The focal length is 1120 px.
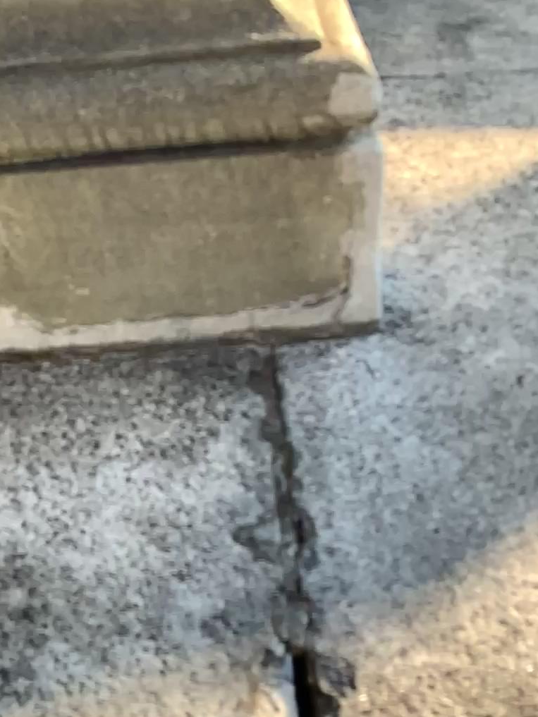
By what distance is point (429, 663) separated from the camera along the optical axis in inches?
37.8

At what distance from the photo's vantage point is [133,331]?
1299mm

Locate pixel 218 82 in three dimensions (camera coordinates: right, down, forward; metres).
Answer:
(-0.05, -0.29, 1.13)

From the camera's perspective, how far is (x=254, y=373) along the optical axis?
4.18 feet

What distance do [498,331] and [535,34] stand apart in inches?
38.9

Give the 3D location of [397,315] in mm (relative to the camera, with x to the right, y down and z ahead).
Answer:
(152, -52, 1342)

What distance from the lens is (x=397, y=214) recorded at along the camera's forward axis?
5.10ft

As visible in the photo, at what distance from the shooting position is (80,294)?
1262 mm

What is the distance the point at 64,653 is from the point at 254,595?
174 millimetres

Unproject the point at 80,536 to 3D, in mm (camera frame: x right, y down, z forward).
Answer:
(-182, 171, 1089)

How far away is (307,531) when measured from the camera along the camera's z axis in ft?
3.56

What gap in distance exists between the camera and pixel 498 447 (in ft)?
3.79

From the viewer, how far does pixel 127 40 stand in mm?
1159

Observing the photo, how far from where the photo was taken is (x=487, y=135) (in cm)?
175
